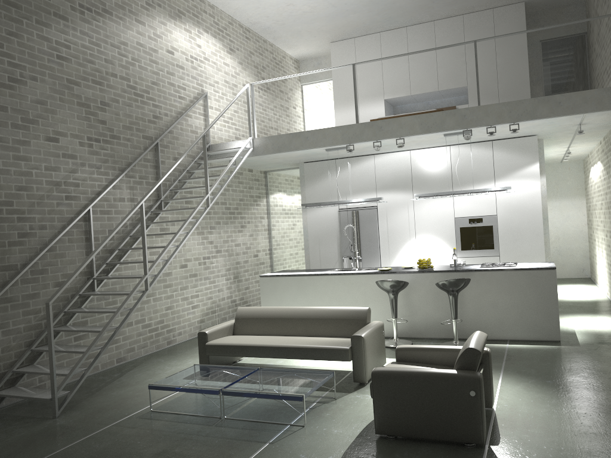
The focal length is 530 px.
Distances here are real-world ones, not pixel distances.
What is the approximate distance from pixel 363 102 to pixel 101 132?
6.57 m

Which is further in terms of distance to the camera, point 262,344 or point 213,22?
point 213,22

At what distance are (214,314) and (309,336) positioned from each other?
3.39 m

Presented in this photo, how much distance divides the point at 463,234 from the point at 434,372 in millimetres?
5580

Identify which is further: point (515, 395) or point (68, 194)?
point (68, 194)

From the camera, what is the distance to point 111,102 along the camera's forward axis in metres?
7.33

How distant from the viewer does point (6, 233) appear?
5.77m

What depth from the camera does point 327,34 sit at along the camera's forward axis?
38.7ft

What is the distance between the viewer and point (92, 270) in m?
6.79

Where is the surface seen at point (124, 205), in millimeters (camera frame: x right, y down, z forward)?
(-2550, -332, 7452)

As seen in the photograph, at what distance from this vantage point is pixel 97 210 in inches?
275

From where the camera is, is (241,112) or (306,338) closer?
(306,338)

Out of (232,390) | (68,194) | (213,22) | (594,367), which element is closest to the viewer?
(232,390)

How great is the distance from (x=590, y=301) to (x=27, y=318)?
368 inches

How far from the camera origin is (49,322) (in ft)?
16.8

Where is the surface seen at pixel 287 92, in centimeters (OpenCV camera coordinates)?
(-43, -329, 1278)

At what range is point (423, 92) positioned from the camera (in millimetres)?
11512

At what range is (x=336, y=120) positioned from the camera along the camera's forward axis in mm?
12315

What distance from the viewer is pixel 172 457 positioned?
159 inches

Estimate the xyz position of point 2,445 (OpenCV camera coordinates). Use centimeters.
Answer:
(-259, 185, 452)

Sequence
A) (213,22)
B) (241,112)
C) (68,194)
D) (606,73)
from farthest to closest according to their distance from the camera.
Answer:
1. (241,112)
2. (213,22)
3. (606,73)
4. (68,194)

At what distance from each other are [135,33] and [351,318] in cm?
529

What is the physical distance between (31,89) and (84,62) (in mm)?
979
